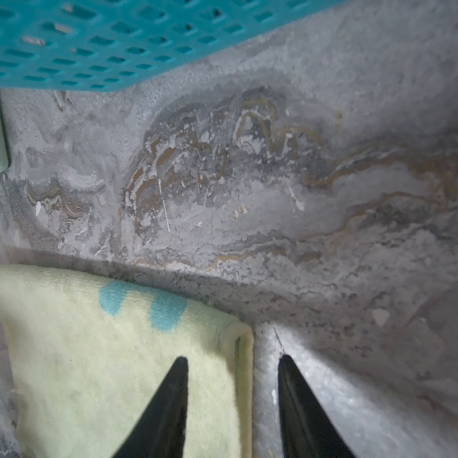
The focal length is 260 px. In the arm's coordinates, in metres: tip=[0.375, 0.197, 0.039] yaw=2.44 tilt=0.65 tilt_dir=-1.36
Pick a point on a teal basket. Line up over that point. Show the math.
Teal basket: at (86, 45)
Where the gripper would land: (256, 342)
Gap right in the image ~ -0.035 m
Gap up in the image ~ 0.104 m
Image right, in the arm's axes = (cos(yaw), sin(yaw)) = (cos(2.44), sin(2.44)) = (-0.764, 0.645)
Image up, in the arm's axes = (-sin(yaw), cos(yaw)) = (-0.645, -0.764)
Move = gap right * image right + gap up * image up = -0.035 * (-0.764, 0.645) + 0.104 * (-0.645, -0.764) = (-0.040, -0.102) m
Goal = tip + move = (0.375, 0.197) + (-0.040, -0.102) = (0.335, 0.095) m
Length of the move = sqrt((-0.040)**2 + (-0.102)**2) = 0.110 m
Lined up to begin with (within 0.02 m)? 0.110 >= 0.02, so no
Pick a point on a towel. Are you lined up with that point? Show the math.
Towel: at (98, 334)
Where the gripper would land: (256, 342)
Gap right in the image ~ -0.110 m
Gap up in the image ~ -0.021 m (as if seen from straight overhead; perspective puts the point's pixel above the landing spot)
Image right, in the arm's axes = (cos(yaw), sin(yaw)) = (cos(2.44), sin(2.44)) = (-0.764, 0.645)
Image up, in the arm's axes = (-sin(yaw), cos(yaw)) = (-0.645, -0.764)
Move = gap right * image right + gap up * image up = -0.110 * (-0.764, 0.645) + (-0.021) * (-0.645, -0.764) = (0.098, -0.055) m
Goal = tip + move = (0.375, 0.197) + (0.098, -0.055) = (0.473, 0.142) m
Length of the move = sqrt(0.098**2 + (-0.055)**2) = 0.112 m
Lined up (within 0.02 m)? 0.112 >= 0.02, so no
